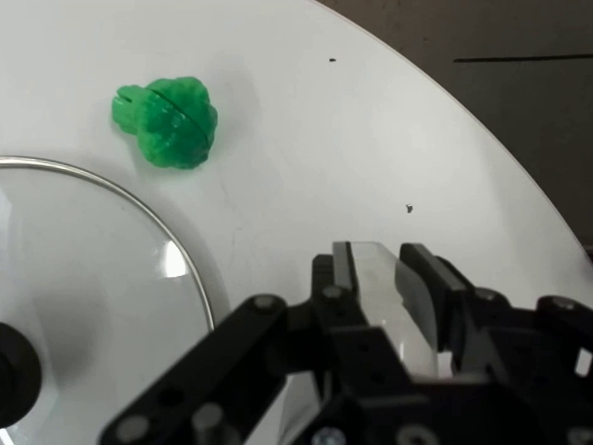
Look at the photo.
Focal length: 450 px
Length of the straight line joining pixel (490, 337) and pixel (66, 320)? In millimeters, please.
I get 255 mm.
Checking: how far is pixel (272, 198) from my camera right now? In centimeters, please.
Approximately 28.3 cm.
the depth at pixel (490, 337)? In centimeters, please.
It's roughly 10.3 cm from the lens.
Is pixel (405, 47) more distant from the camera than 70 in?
no
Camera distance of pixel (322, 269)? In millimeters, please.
It's roughly 152 mm from the lens.
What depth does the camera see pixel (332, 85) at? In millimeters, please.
Close to 284 mm.
